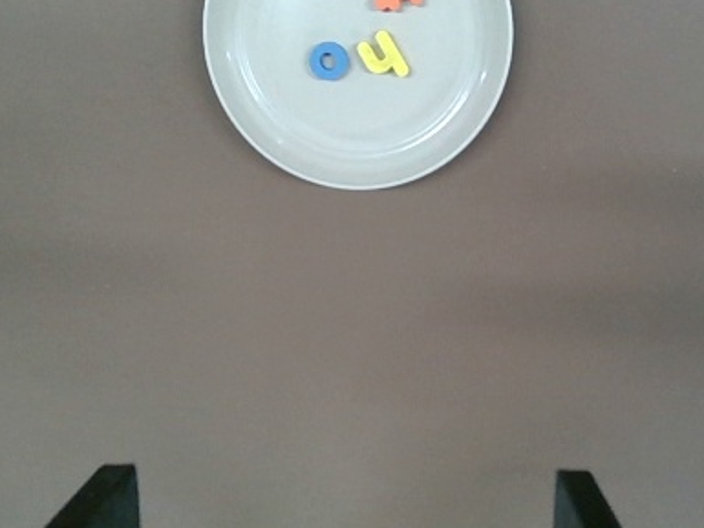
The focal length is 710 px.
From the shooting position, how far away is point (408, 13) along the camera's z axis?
1.496ft

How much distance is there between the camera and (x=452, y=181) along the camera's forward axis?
499 millimetres

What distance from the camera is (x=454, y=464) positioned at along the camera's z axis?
58.4 cm

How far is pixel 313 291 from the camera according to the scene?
0.54 metres

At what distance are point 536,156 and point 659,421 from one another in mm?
242

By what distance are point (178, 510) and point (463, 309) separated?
30.3 centimetres

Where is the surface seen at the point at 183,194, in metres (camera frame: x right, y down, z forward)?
(-0.121, -0.051, 0.519)

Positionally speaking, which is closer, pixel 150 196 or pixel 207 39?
pixel 207 39

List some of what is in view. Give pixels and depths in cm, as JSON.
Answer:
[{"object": "beige plate", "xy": [284, 125], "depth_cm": 48.4}]

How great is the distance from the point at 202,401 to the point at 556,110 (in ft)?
1.16

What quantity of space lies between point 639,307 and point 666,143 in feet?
0.41

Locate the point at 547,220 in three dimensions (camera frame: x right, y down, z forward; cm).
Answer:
(14.2, -3.2, 50.4)

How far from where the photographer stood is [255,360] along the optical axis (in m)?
0.56

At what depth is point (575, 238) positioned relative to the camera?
507 millimetres

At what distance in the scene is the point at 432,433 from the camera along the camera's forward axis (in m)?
0.57

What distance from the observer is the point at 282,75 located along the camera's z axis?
18.74 inches

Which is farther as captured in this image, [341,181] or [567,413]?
[567,413]
